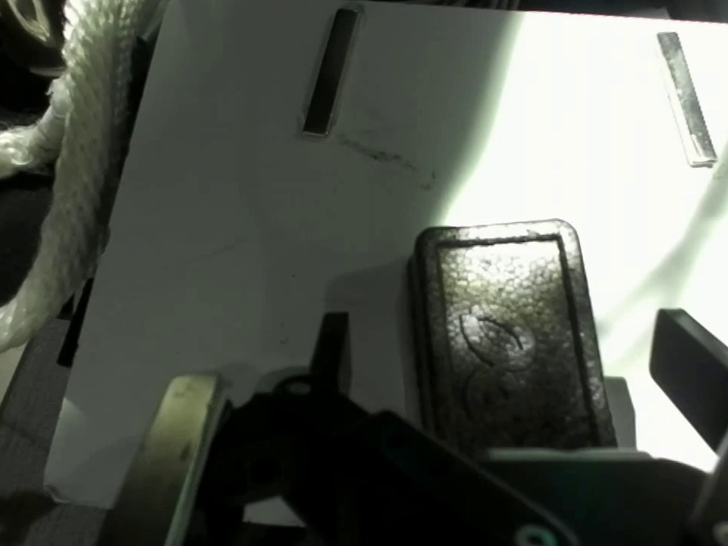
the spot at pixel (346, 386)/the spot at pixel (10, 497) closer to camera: The spot at pixel (346, 386)
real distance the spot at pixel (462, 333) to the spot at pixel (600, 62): 13.5 cm
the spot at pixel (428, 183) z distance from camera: 20.4 cm
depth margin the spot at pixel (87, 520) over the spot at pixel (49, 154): 81.6 cm
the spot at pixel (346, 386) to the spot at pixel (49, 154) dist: 19.9 cm
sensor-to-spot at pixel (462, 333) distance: 15.9 cm
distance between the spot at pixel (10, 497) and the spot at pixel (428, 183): 121.3 cm
